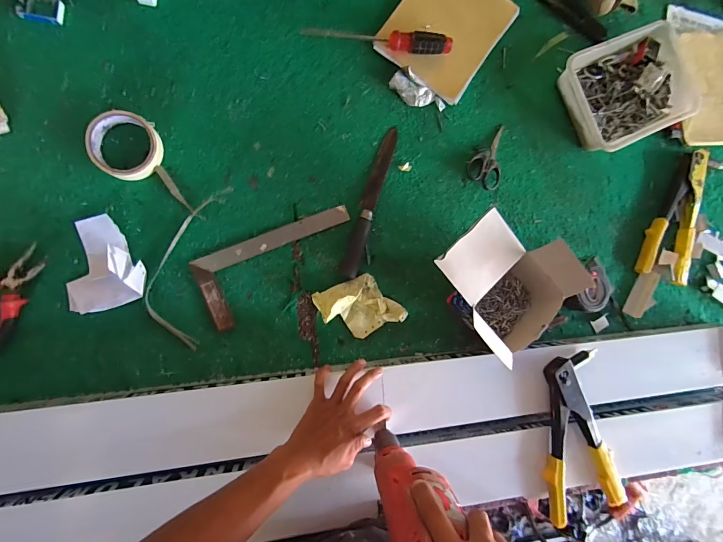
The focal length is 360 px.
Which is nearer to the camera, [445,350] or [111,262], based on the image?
[111,262]

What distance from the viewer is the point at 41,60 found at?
0.49m

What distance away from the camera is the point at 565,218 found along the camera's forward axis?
0.63m

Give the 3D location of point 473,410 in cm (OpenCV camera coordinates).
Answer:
(17.6, 22.0, 56.0)

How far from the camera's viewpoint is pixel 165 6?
523mm

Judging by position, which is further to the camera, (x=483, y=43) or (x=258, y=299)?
(x=483, y=43)

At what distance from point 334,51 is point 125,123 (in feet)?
1.08

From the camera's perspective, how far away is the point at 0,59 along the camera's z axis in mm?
485

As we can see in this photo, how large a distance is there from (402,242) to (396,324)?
0.13 meters

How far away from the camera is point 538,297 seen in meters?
0.57

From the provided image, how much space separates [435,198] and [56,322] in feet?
1.92

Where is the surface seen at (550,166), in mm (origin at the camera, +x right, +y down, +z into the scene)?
(329, -182, 620)

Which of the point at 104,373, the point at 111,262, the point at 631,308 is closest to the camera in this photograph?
the point at 111,262

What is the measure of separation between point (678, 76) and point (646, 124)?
9.7 cm

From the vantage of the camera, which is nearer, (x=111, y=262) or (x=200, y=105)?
(x=111, y=262)

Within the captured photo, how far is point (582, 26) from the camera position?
2.069 feet

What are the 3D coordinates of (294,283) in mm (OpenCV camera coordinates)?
(-103, 19, 548)

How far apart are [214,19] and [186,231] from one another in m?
0.32

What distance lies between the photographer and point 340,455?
0.45 metres

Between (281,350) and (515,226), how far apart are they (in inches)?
17.37

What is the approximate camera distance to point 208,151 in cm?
53.0

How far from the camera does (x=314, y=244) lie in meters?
0.55

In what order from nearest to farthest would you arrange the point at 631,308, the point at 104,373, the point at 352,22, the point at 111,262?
the point at 111,262, the point at 104,373, the point at 352,22, the point at 631,308
